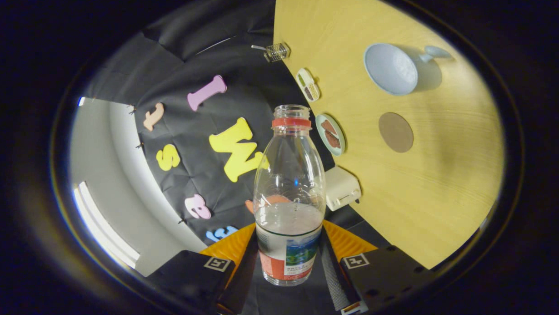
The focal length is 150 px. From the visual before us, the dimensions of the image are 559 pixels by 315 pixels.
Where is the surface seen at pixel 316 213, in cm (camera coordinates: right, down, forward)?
(2.6, 4.5, 9.7)

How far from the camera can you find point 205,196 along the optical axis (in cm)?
97.2

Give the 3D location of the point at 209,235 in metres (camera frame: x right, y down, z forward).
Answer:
(-0.647, 0.800, 1.070)

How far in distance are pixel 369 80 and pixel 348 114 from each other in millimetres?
182

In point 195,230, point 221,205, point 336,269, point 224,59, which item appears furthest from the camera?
point 195,230

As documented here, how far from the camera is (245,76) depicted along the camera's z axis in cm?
75.6

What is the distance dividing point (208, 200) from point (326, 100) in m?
1.041

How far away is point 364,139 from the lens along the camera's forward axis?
39.6 cm

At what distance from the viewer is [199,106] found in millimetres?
823

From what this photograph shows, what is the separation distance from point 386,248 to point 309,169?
0.085m

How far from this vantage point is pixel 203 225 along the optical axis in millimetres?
1049

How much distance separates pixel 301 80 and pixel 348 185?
52.5 centimetres

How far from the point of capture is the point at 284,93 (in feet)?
2.498

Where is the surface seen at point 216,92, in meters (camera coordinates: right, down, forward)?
(-0.398, -0.465, 0.789)

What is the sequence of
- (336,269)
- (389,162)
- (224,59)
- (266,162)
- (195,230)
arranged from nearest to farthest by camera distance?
(336,269) → (266,162) → (389,162) → (224,59) → (195,230)

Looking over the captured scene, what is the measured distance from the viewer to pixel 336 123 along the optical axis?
1.676 feet

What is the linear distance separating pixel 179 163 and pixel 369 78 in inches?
47.66

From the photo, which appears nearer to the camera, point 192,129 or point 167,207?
point 192,129

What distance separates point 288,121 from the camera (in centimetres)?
10.1

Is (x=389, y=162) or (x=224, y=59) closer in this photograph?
(x=389, y=162)

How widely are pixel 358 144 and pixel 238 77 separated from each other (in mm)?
790

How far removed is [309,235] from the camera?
0.306ft
